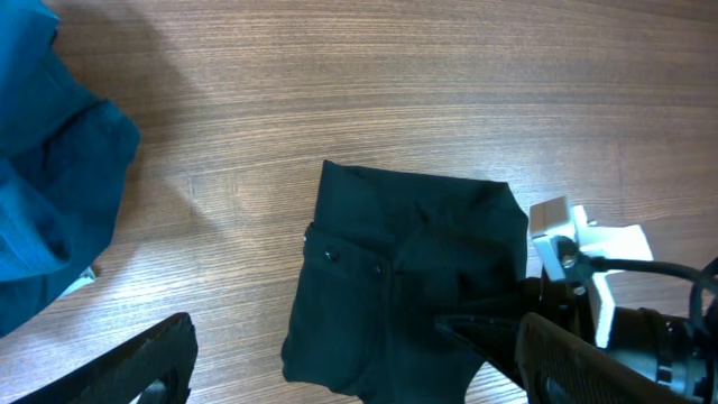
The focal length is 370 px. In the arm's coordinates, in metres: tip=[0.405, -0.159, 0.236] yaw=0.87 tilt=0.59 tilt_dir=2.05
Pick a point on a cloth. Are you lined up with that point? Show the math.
Cloth: pixel (415, 242)
Going straight down, the gripper lands at: (292, 260)
Offset right in the picture ≈ 0.090 m
Offset up in the picture ≈ 0.019 m
Picture right, in the arm's axes = (cos(yaw), sin(yaw)) = (cos(0.87), sin(0.87)) = (0.645, 0.764)
Picture up, in the arm's axes = (-sin(yaw), cos(yaw)) = (-0.764, 0.645)
Move = offset right · picture right + offset up · picture up = 0.090 · (0.645, 0.764) + 0.019 · (-0.764, 0.645) = (0.044, 0.081) m
Goal = tip + move = (0.405, -0.159) + (0.044, 0.081) = (0.449, -0.078) m
Length of the move = √(0.044² + 0.081²) = 0.092 m
Lined up (within 0.02 m)? 0.092 ≥ 0.02, so no
